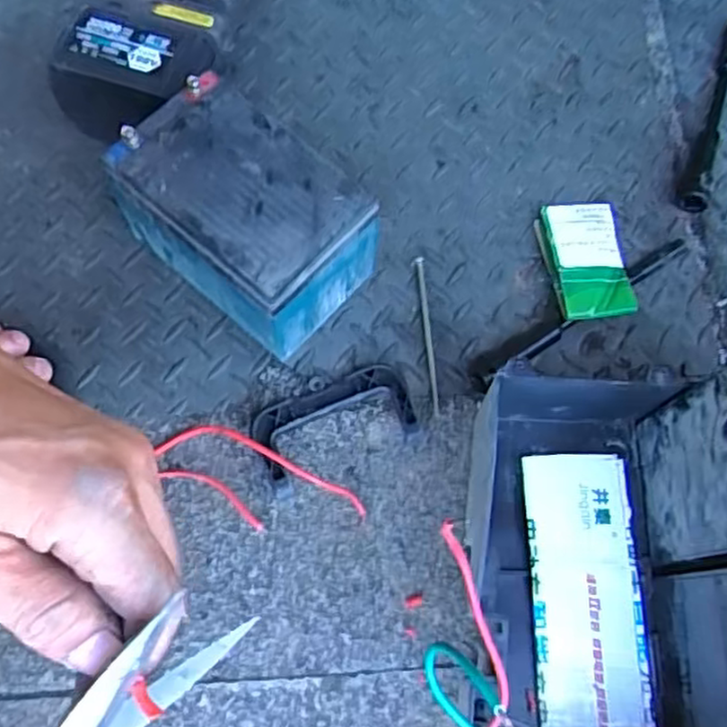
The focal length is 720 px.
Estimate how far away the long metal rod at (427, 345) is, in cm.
52.8
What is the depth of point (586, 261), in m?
0.526
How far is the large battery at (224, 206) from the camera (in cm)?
49.8
